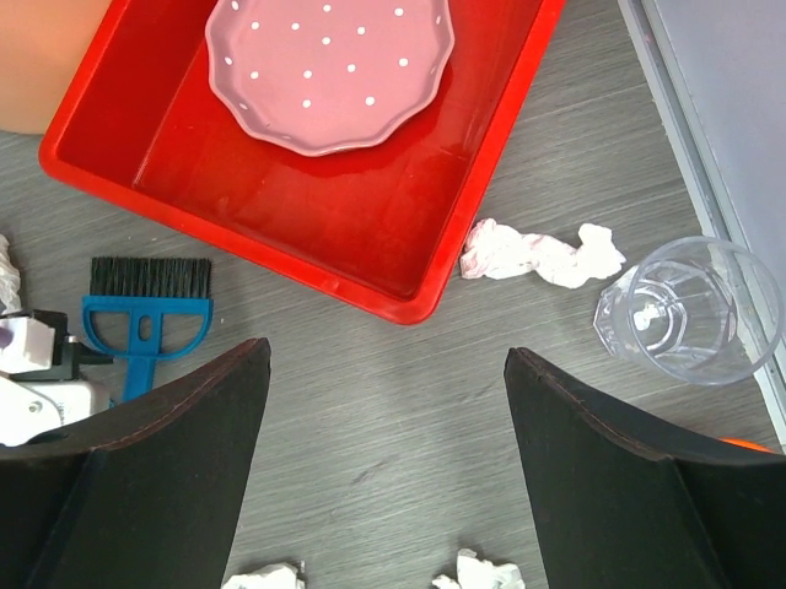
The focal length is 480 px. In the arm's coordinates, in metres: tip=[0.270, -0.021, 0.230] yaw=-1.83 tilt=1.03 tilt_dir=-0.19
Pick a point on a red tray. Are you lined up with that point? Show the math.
Red tray: pixel (366, 226)
Going straight down, the gripper lands at: (422, 361)
Gap right in the picture ≈ -0.043 m
Gap up in the picture ≈ 0.103 m
Picture right, in the arm's axes = (cos(yaw), sin(yaw)) = (cos(-1.83), sin(-1.83)) = (-0.256, -0.967)
Picture up, in the arm's axes = (-sin(yaw), cos(yaw)) = (0.967, -0.256)
Move = gap right × picture right + gap up × picture up = -0.043 × (-0.256, -0.967) + 0.103 × (0.967, -0.256) = (0.111, 0.015) m
Target = tip + move = (0.270, -0.021) + (0.111, 0.015) = (0.381, -0.006) m
Length of the move = √(0.111² + 0.015²) = 0.112 m
Lined up (within 0.02 m)? 0.112 ≥ 0.02, so no
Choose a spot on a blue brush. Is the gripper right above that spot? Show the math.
Blue brush: pixel (149, 288)
Going straight down, the gripper lands at: (422, 361)
Gap right in the picture ≈ -0.219 m
Gap up in the picture ≈ 0.057 m
Picture right, in the arm's axes = (cos(yaw), sin(yaw)) = (cos(-1.83), sin(-1.83)) = (-0.256, -0.967)
Picture up, in the arm's axes = (-sin(yaw), cos(yaw)) = (0.967, -0.256)
Move = gap right × picture right + gap up × picture up = -0.219 × (-0.256, -0.967) + 0.057 × (0.967, -0.256) = (0.111, 0.197) m
Target = tip + move = (0.270, -0.021) + (0.111, 0.197) = (0.381, 0.176) m
Length of the move = √(0.111² + 0.197²) = 0.226 m
Lined up (within 0.02 m)? 0.226 ≥ 0.02, so no
